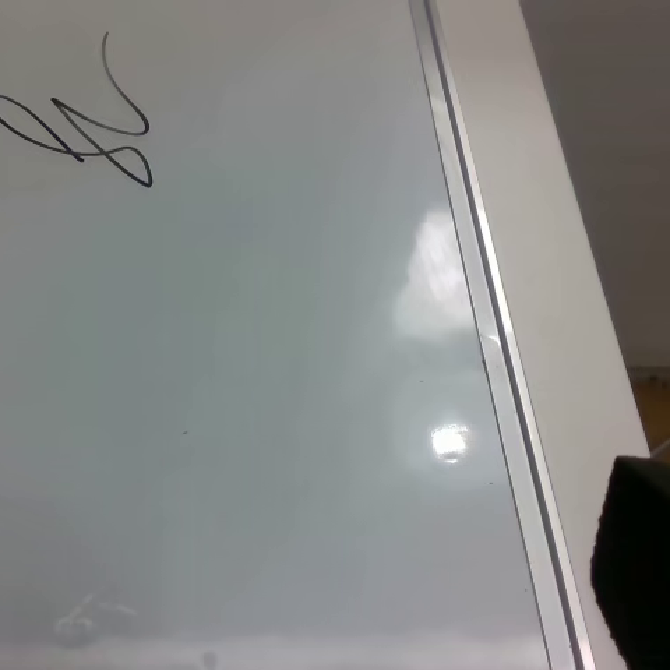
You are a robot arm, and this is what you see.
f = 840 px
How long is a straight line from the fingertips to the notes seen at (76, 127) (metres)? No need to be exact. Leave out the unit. 0.41
